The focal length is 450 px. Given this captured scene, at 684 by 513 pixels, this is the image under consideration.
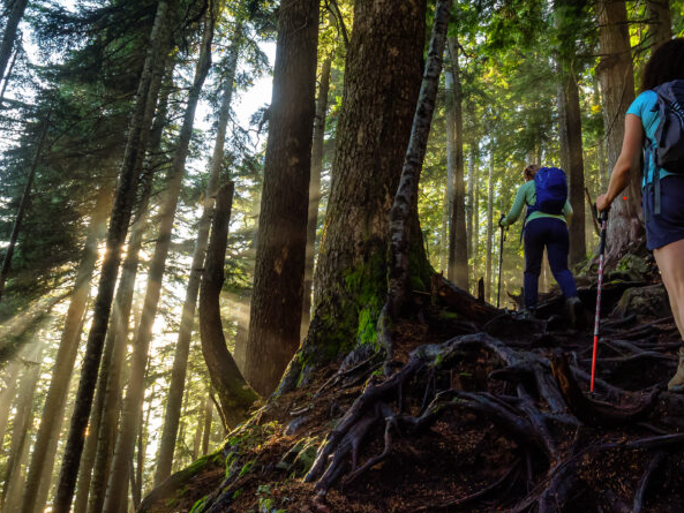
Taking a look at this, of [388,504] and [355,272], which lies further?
[355,272]

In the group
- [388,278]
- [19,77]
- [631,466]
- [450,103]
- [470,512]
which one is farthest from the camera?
[19,77]

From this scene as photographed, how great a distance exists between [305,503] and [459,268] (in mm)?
11429

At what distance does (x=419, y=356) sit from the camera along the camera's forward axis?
133 inches

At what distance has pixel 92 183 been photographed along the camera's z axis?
58.6ft

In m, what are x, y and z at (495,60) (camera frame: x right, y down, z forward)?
(3.55, -4.47, 9.87)

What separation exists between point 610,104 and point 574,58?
123cm

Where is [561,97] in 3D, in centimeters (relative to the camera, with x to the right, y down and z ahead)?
(735, -533, 1398)

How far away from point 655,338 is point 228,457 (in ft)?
13.2

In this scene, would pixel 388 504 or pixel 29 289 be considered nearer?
pixel 388 504

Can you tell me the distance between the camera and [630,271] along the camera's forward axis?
20.1 ft

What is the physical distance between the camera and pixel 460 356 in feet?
10.9

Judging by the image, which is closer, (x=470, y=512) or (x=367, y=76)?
(x=470, y=512)

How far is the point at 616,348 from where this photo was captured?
376 cm

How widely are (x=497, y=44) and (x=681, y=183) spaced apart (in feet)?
24.8

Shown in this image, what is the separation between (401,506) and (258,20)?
13619mm

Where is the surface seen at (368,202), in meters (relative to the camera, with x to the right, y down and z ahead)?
(0.32, -0.55, 4.67)

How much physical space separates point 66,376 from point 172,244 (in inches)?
300

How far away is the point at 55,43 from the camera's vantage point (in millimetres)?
15802

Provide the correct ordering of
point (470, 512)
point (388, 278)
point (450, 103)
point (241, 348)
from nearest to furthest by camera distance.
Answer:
1. point (470, 512)
2. point (388, 278)
3. point (450, 103)
4. point (241, 348)

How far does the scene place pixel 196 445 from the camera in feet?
104

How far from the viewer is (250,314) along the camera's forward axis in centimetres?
662

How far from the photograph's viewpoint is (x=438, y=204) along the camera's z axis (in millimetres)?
27056
